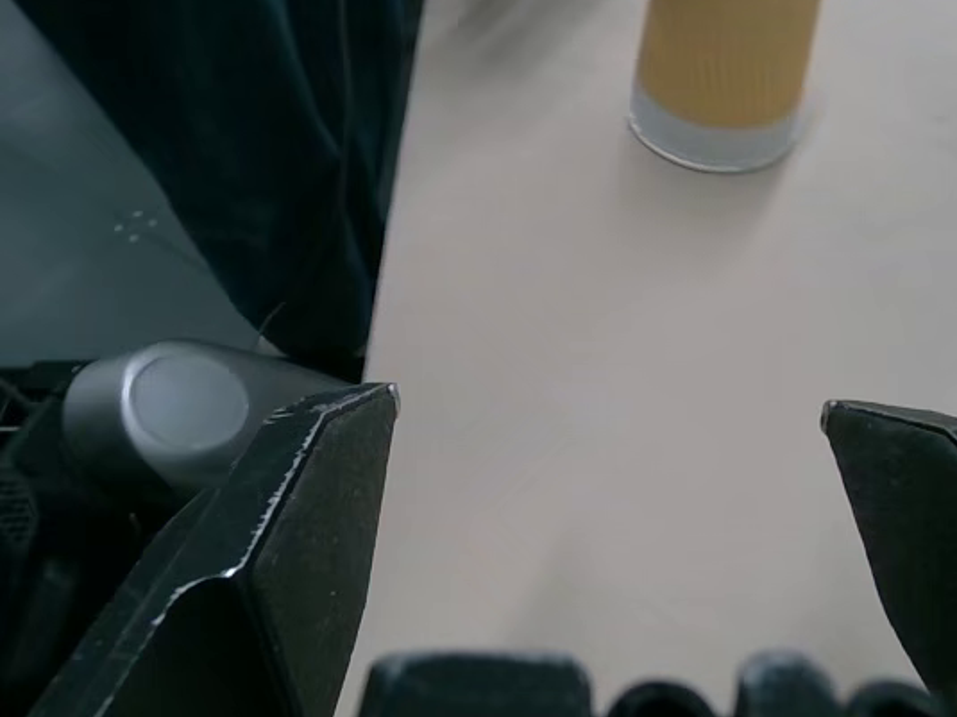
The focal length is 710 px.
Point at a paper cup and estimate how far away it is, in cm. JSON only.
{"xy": [734, 11], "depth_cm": 22.3}
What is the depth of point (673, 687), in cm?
6.1
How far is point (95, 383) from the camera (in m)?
0.358
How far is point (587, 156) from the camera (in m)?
0.275
